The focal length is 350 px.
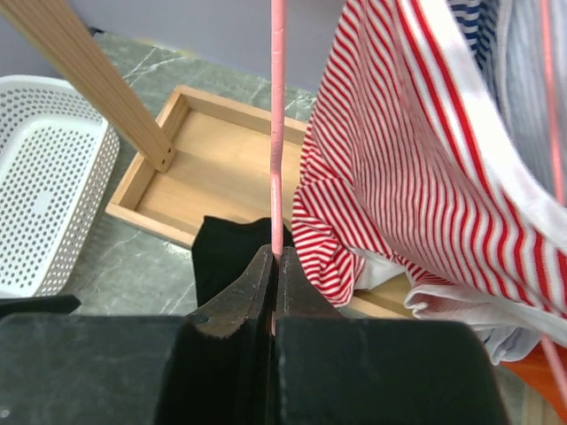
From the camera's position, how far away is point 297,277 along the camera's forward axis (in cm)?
10.5

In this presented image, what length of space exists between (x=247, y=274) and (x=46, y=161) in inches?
25.06

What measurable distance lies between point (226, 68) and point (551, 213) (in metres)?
0.606

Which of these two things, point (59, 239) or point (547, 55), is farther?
point (59, 239)

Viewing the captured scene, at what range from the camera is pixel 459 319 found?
0.797ft

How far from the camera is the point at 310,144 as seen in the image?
453mm

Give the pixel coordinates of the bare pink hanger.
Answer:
(276, 133)

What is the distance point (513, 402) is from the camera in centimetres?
45.3

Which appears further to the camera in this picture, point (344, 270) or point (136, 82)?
point (136, 82)

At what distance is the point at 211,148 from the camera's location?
581mm

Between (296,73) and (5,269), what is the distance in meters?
0.558

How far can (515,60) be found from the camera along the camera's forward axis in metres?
0.235

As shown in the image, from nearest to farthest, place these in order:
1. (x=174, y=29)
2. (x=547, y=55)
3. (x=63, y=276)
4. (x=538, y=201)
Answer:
(x=538, y=201) → (x=547, y=55) → (x=63, y=276) → (x=174, y=29)

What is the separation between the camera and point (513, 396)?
0.455m

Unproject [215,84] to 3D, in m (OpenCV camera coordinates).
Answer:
(-0.135, -0.228, 0.626)

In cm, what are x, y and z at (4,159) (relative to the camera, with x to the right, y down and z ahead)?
(-48.8, -8.7, 58.9)

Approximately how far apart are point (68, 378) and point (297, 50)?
0.578 meters

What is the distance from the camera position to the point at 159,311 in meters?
0.509
